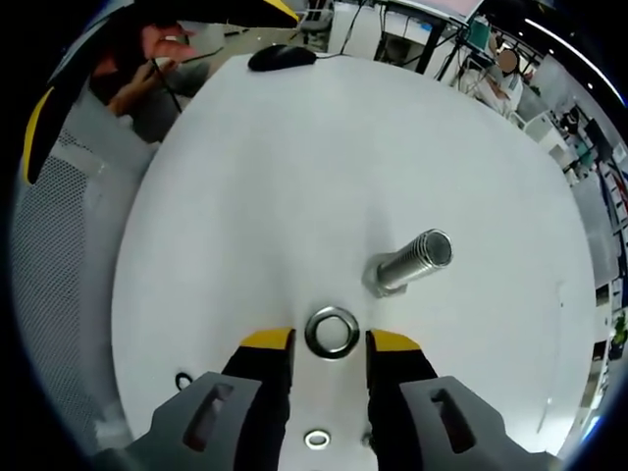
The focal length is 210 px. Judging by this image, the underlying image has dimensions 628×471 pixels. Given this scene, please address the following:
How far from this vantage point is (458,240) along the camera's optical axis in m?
0.158

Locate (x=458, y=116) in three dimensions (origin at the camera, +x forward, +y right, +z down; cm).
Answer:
(24.7, 23.0, -20.8)

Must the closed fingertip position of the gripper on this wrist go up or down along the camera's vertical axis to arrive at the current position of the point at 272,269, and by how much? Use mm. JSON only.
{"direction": "up", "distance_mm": 42}

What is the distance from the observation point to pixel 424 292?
0.139 meters

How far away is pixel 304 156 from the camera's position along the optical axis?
170mm

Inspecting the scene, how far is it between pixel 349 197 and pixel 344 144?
60mm

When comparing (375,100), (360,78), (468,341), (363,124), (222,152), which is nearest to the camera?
(468,341)

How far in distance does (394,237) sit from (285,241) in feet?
0.267

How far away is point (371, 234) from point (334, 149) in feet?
0.281

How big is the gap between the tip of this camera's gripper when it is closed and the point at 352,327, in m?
0.017

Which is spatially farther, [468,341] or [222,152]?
[222,152]

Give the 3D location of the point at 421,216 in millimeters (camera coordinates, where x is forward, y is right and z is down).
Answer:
(162, 84, -20)

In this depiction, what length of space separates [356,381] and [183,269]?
0.143 meters

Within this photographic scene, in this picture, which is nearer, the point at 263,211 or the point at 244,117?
the point at 263,211

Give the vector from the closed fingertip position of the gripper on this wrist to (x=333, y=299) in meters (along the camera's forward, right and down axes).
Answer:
(0.006, 0.003, -0.023)

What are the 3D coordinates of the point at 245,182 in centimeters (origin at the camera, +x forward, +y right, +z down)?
(15.5, -6.1, -4.7)

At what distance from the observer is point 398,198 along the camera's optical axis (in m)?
0.165

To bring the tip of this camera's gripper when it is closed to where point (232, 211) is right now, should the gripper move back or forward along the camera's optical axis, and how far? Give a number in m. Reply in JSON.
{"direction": "forward", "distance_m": 0.020}

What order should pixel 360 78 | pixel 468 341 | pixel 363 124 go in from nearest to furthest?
pixel 468 341 → pixel 363 124 → pixel 360 78

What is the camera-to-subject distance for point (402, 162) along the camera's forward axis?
0.181 m

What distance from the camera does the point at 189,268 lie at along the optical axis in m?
0.127

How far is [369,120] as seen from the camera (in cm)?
20.0

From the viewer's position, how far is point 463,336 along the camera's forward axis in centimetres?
12.8

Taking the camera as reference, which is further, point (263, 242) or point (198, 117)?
point (198, 117)

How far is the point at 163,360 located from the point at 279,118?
9.55 inches

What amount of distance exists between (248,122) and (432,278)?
8.83 inches

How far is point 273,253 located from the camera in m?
0.138
